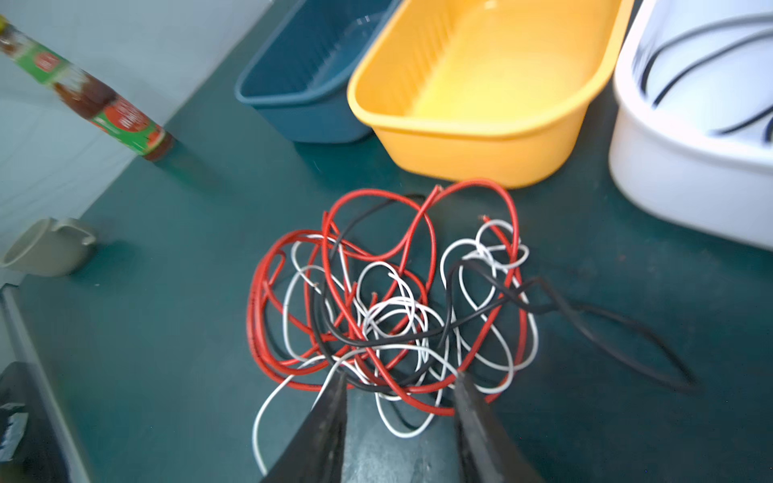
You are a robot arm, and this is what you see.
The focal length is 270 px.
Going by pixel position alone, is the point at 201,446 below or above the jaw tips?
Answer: below
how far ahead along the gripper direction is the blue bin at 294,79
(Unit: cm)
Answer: around 31.6 centimetres
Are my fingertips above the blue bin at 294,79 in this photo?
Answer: no
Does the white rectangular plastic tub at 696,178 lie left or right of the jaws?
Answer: right
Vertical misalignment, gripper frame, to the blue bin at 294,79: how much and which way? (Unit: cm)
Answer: up: 10.0 centimetres
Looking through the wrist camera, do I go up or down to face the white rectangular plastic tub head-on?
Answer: up
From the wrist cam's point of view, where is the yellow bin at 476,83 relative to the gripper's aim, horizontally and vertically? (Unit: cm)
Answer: right: 7.6 centimetres, up: 9.4 centimetres
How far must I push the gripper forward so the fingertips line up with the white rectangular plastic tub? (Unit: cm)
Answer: around 5.0 centimetres
